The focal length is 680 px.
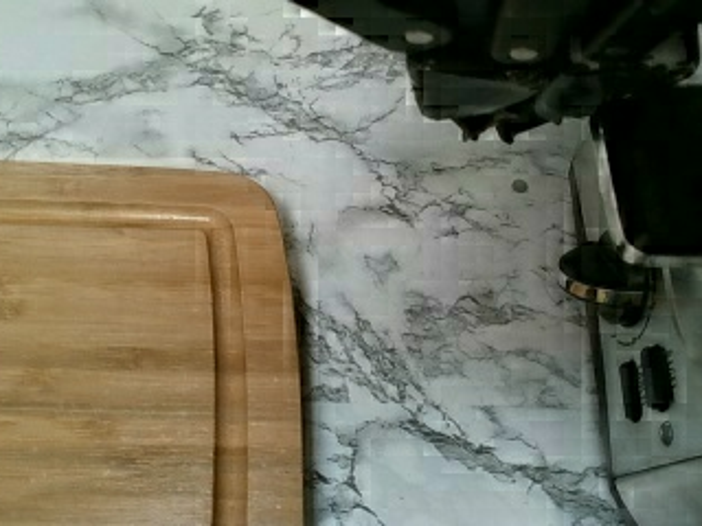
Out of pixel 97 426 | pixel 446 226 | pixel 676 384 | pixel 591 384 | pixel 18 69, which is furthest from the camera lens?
pixel 18 69

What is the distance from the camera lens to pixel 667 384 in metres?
0.17

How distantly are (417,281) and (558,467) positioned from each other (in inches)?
3.10

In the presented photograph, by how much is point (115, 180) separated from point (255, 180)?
5.1 cm

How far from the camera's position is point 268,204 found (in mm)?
235

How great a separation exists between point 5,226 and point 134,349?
0.06 metres

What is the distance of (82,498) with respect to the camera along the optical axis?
198mm

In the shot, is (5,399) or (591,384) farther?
(591,384)

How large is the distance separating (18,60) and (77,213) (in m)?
0.09

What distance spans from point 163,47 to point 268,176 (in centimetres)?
7.7

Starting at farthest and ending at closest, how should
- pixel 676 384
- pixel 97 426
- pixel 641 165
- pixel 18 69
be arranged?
pixel 18 69 > pixel 97 426 > pixel 676 384 > pixel 641 165

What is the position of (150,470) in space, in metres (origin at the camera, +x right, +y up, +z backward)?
(-0.059, -0.061, -0.202)

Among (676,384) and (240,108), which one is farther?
(240,108)

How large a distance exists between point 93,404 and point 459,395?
0.12 meters

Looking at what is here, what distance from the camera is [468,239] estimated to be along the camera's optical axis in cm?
25.3

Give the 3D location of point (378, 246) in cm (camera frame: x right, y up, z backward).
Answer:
(1.0, 0.6, -25.1)

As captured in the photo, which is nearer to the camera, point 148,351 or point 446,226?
point 148,351

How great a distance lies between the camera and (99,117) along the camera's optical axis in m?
0.27

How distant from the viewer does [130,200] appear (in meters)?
0.23

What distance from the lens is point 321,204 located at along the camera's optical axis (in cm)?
25.8

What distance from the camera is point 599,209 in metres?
0.21

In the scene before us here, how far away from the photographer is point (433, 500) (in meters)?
0.22

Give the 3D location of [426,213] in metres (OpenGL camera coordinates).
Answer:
(0.029, 0.019, -0.257)
